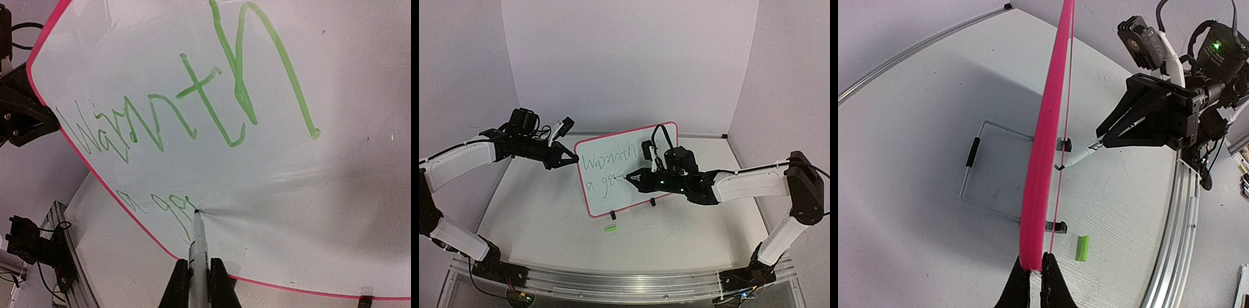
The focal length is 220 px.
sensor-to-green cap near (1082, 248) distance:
320 mm
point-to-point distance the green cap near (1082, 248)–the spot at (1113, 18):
668 mm
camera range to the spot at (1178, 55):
553 mm
